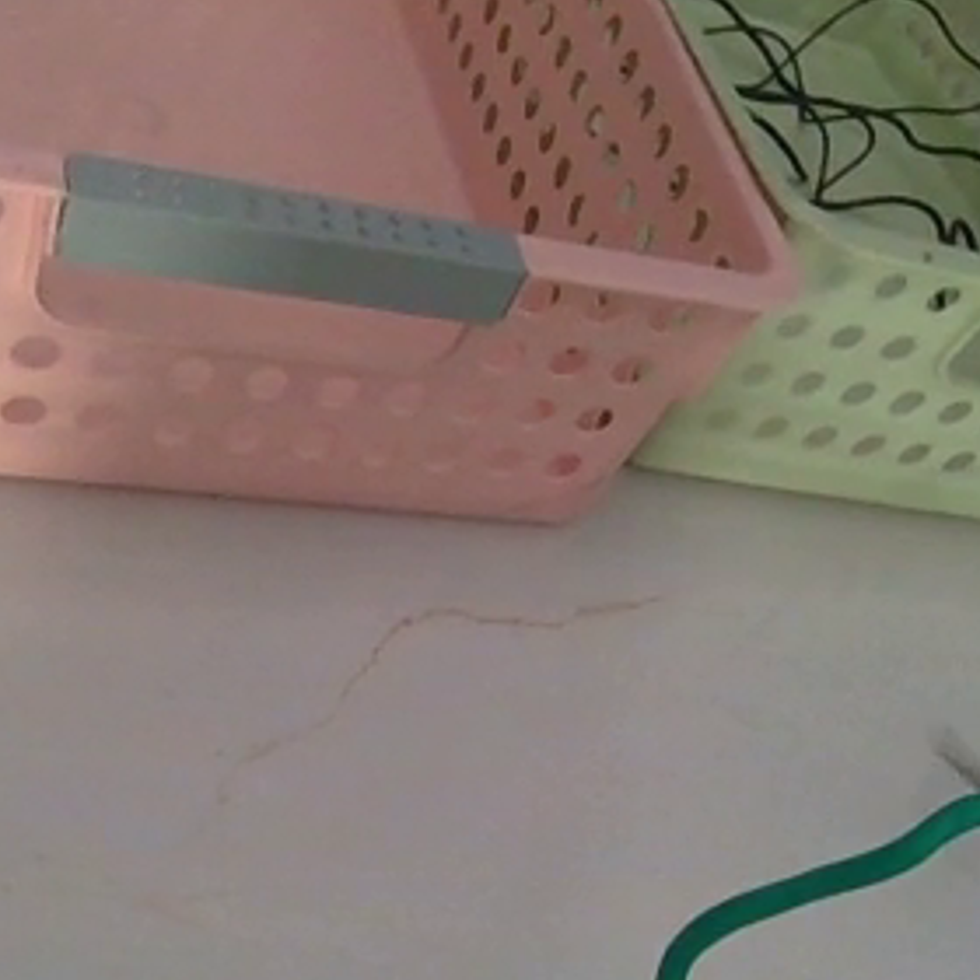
Swinging the camera left or right would put the pink perforated basket @ <260, 155> closer to the centre of view. Which is it?
Answer: Left.
If you push the pink perforated basket @ <260, 155> toward the centre of the photo, on which side of it are you, right or left?
Answer: Left.
